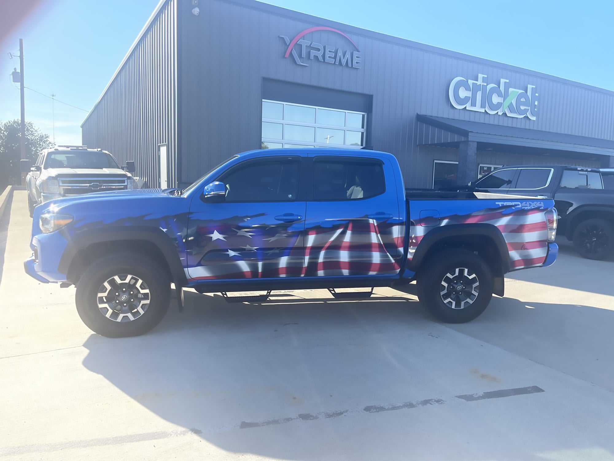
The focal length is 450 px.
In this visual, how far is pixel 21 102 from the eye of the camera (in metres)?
30.9

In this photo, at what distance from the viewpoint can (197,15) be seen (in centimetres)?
1152

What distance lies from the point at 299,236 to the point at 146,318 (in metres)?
1.75

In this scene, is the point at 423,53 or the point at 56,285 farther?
the point at 423,53

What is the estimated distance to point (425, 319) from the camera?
5395 millimetres

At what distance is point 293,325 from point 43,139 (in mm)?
52284

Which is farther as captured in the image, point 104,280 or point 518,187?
point 518,187

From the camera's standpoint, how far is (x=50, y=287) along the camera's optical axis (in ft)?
21.1

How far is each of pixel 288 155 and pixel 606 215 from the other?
298 inches

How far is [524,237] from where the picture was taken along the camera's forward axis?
5270 millimetres

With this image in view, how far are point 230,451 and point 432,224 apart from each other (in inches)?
128

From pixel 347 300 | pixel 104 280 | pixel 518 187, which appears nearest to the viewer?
pixel 104 280

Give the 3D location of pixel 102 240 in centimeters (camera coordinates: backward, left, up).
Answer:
(-435, 198, -9)

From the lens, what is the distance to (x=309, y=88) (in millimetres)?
13828

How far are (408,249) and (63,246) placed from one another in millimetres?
3519

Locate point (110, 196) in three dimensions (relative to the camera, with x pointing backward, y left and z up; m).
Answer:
(-4.65, 2.03, 0.35)

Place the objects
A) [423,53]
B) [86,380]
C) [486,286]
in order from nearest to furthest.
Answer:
[86,380], [486,286], [423,53]

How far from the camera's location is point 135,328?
449 cm

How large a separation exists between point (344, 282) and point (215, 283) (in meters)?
1.40

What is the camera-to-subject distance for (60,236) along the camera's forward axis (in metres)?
4.30

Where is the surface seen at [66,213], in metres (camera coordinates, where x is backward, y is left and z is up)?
(-4.30, 2.30, 0.16)

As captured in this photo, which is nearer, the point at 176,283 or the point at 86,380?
the point at 86,380

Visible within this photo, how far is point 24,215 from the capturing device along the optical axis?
13578mm
